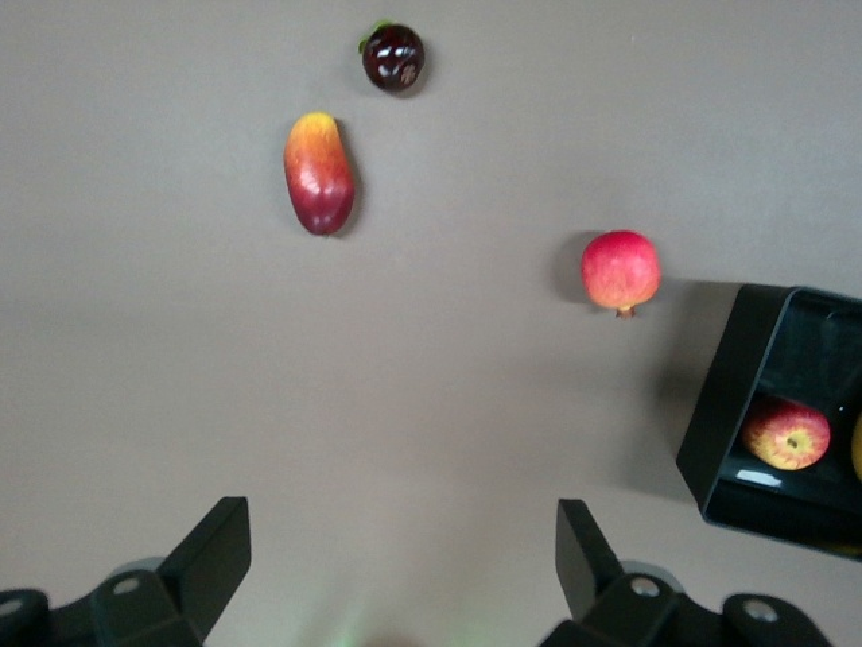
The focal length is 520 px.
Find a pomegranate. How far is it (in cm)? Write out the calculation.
Position in the image: (621, 270)
Edges: (591, 299), (649, 241)
Size in pixels = √((649 - 591)² + (299 - 241)²) = 82 px
Real size ≈ 7.6 cm
Distance from the camera = focal length · real size / size in pixels = 520 · 7.6 / 82 = 48.2 cm
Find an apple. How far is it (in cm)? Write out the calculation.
Position in the image: (785, 432)
Edges: (775, 466), (796, 402)
Size in pixels = √((796 - 775)² + (466 - 402)²) = 67 px
Real size ≈ 6.8 cm
Distance from the camera = focal length · real size / size in pixels = 520 · 6.8 / 67 = 52.8 cm
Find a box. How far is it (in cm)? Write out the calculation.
Position in the image: (791, 340)
Edges: (769, 286), (769, 535)
Size in pixels = 535 - 286 = 249 px
Real size ≈ 25.0 cm
Distance from the camera = focal length · real size / size in pixels = 520 · 25.0 / 249 = 52.2 cm
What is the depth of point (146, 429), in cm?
65.3
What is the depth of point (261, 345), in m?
0.616
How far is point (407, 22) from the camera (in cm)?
52.6
